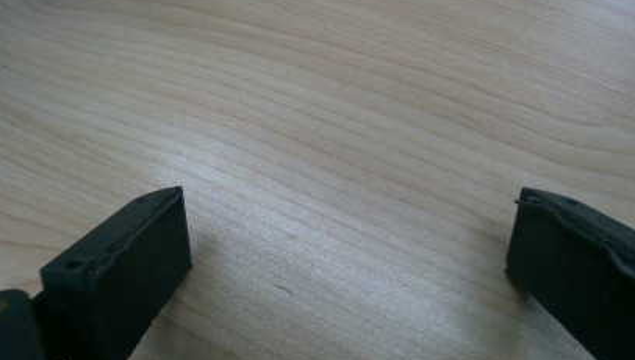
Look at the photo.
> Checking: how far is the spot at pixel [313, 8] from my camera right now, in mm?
approximately 144 millimetres
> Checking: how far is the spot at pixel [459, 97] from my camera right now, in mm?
approximately 122 millimetres
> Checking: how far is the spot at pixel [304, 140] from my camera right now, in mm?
approximately 115 millimetres
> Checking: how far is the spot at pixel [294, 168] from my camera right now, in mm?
approximately 111 millimetres
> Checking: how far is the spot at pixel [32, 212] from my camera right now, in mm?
approximately 105 millimetres
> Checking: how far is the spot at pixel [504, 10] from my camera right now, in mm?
approximately 143 millimetres
